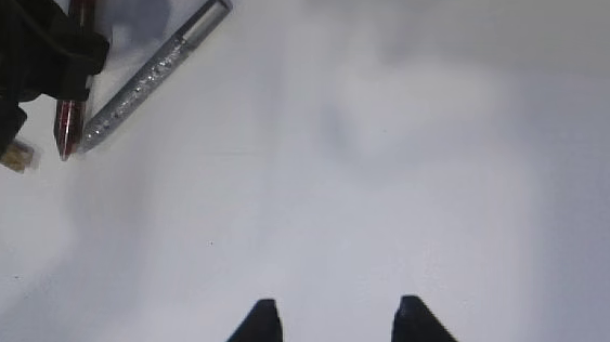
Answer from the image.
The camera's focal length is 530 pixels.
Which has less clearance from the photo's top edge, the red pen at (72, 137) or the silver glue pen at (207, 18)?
the silver glue pen

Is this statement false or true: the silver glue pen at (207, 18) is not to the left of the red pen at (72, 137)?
true

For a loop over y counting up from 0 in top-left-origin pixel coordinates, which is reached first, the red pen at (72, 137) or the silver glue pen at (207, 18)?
the silver glue pen

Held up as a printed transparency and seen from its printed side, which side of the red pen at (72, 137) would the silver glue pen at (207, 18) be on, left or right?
right

